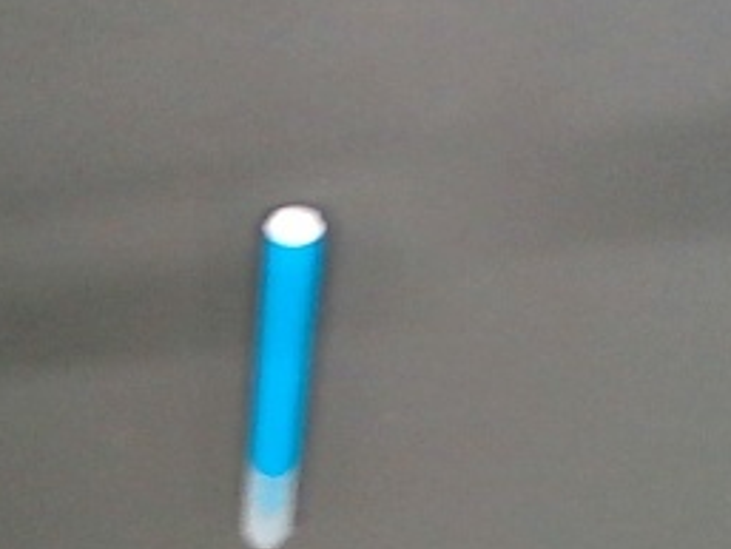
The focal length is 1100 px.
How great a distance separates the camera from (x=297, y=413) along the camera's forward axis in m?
0.35

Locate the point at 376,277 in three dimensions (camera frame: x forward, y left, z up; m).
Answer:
(0.332, -0.003, -0.001)

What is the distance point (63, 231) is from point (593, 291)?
0.521 feet

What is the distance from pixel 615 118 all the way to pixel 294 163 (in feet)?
0.29

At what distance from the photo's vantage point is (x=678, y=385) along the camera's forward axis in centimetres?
35.8

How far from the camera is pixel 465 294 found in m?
0.34

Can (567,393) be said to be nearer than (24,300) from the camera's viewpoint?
No

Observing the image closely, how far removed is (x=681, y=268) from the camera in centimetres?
33.2

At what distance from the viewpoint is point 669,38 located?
290 millimetres

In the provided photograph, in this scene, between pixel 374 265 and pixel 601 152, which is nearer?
pixel 601 152

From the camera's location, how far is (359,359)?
350 mm

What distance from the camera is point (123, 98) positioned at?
296 millimetres

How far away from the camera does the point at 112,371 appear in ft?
1.15

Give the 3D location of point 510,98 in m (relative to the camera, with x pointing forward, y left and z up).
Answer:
(0.299, -0.039, 0.048)

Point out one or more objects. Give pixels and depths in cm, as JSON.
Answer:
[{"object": "blue marker", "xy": [285, 371], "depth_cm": 33.7}]

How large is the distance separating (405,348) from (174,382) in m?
0.07

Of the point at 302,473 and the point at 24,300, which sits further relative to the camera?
the point at 302,473

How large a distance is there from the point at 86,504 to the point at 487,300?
160mm
